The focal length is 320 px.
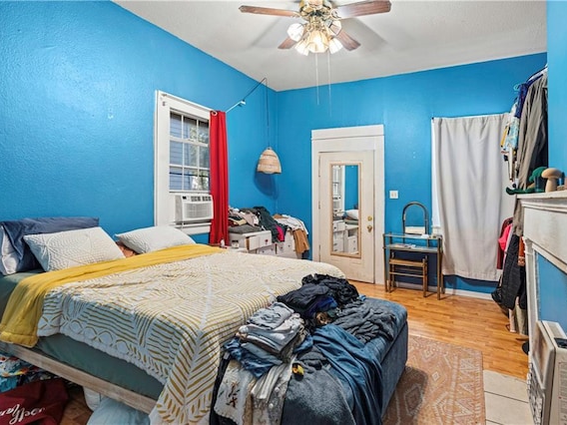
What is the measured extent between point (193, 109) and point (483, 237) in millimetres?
3822

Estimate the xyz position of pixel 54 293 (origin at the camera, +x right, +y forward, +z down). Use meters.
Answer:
(-1.31, 1.84, 0.46)

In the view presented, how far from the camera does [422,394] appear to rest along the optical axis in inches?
79.1

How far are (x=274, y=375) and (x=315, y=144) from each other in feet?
13.5

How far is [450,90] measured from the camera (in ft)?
13.5

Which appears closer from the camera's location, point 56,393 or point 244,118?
point 56,393

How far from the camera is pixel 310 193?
5087 millimetres

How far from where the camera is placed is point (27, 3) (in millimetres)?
2384

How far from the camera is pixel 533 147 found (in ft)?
8.15

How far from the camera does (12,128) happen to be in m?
2.33

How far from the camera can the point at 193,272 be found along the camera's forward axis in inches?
88.9

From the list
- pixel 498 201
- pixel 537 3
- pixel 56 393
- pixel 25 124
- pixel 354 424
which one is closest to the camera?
pixel 354 424

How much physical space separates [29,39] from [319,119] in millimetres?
3578

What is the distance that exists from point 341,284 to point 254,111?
11.3 ft

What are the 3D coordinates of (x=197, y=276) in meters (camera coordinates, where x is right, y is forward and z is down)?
(-0.58, 2.16, 0.43)

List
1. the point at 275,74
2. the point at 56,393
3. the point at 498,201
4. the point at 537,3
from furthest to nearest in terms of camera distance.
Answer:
the point at 275,74
the point at 498,201
the point at 537,3
the point at 56,393

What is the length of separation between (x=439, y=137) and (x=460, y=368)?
284 cm

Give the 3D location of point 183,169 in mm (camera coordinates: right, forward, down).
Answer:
(-1160, 3732, -502)

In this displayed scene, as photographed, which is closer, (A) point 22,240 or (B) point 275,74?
(A) point 22,240

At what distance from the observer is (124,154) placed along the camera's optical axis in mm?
3070

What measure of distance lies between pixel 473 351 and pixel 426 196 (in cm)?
222

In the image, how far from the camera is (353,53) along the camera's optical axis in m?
3.83
